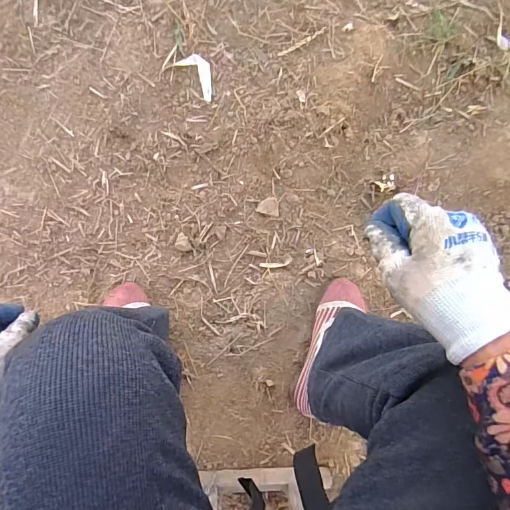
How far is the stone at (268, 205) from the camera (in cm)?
70.6
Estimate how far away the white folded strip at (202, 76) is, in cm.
74.1
